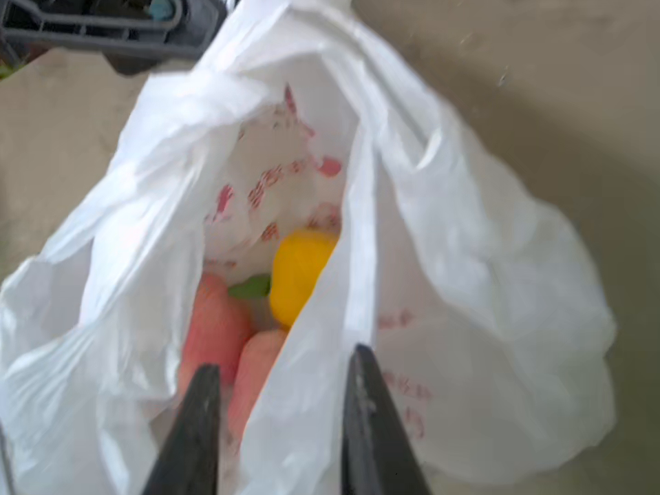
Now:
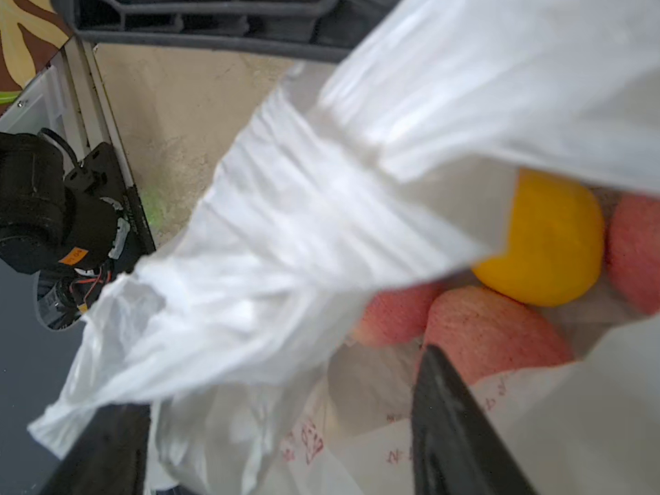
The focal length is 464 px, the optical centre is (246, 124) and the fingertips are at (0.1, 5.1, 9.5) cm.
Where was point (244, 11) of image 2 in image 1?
[126, 25]
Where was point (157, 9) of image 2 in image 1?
[68, 20]
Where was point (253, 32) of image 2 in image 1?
[131, 38]
